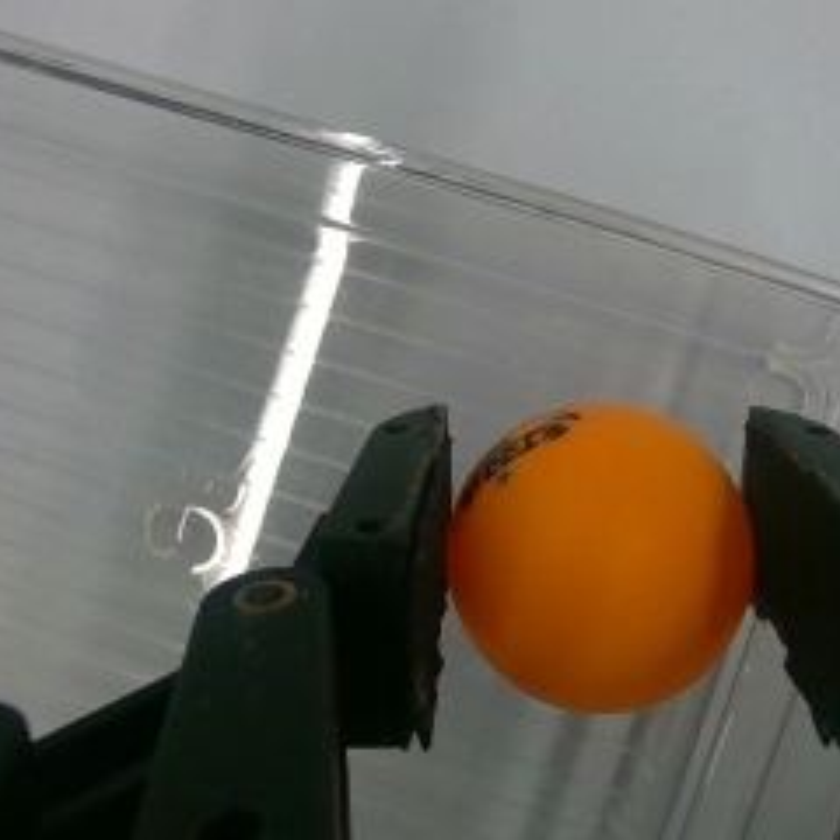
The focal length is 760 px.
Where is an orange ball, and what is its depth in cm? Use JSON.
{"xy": [600, 540], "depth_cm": 7.4}
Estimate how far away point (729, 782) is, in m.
0.17
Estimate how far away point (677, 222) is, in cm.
16.4
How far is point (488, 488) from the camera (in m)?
0.08
